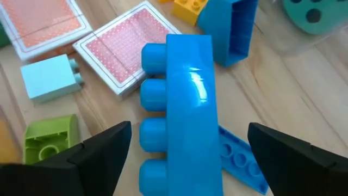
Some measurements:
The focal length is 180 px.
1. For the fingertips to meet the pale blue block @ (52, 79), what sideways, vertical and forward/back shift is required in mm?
You'd move 118 mm left, 18 mm up and 55 mm forward.
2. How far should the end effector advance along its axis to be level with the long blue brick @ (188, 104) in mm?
Approximately 28 mm.
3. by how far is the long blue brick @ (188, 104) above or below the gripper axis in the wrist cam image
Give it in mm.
5 mm up in the wrist view.
